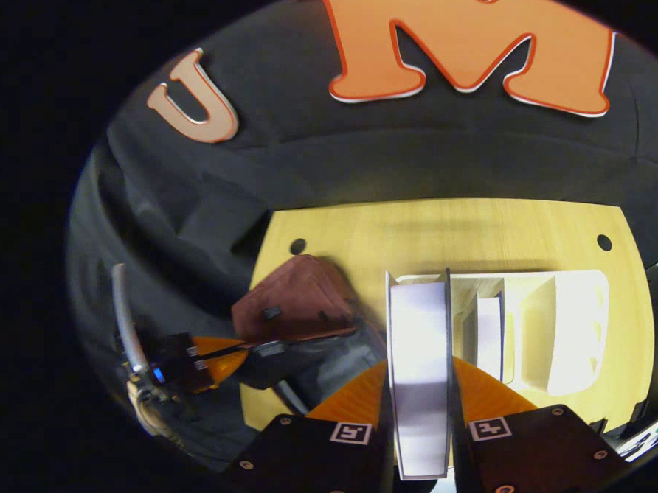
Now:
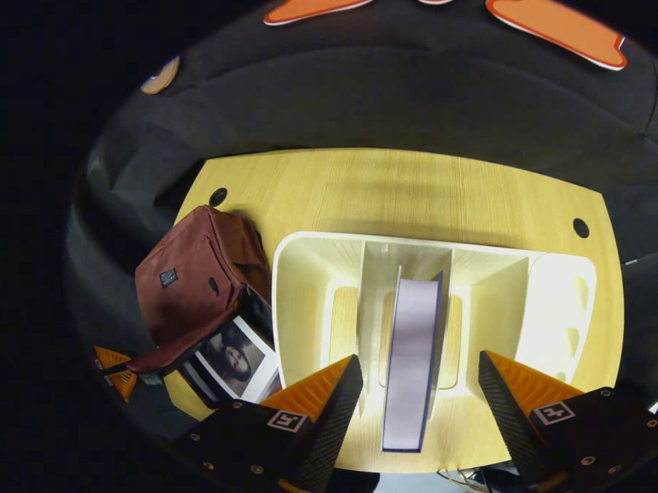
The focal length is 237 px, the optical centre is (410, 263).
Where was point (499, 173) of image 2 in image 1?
[530, 207]
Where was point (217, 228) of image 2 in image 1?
[323, 272]
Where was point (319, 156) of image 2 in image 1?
[384, 209]
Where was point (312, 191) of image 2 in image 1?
[384, 240]
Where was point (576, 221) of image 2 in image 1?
[599, 237]
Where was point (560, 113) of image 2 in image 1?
[566, 157]
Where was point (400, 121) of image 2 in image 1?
[448, 180]
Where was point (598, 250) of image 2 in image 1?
[622, 259]
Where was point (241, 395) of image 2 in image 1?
hidden
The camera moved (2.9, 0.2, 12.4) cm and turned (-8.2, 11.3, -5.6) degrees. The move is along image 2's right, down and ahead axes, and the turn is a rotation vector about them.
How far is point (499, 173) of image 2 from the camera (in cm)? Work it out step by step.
In image 1: (530, 207)
Lens distortion: too large to triangulate
Depth by eye ≈ 47.6 cm
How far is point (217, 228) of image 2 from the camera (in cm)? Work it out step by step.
In image 1: (323, 272)
Lens distortion: too large to triangulate
Depth by eye ≈ 24.4 cm
